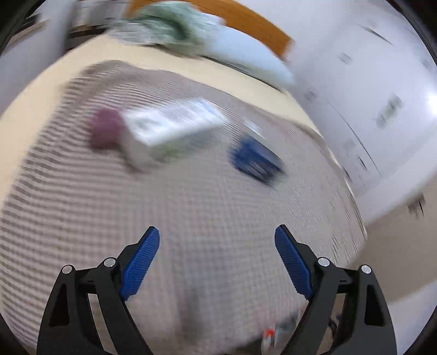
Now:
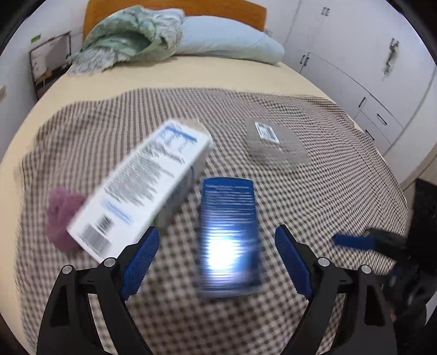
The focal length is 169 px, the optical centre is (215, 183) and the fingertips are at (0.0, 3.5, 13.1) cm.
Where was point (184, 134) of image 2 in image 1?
[206, 106]
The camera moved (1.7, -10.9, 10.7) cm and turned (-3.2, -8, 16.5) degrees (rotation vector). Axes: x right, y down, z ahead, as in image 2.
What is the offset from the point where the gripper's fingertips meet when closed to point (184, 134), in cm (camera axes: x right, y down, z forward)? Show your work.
In image 1: (206, 106)
Lens distortion: too large to triangulate
Depth ~ 21.2 cm
Right of the camera ~ -4.1 cm
Down from the camera ~ -6.5 cm
From the fingertips = (right, down, depth) - fingertips = (-4.1, -6.5, 21.2) - (0.0, 3.5, 13.1) = (-4.1, -10.0, 8.1) cm
Would closing now pinch that exact spot? no
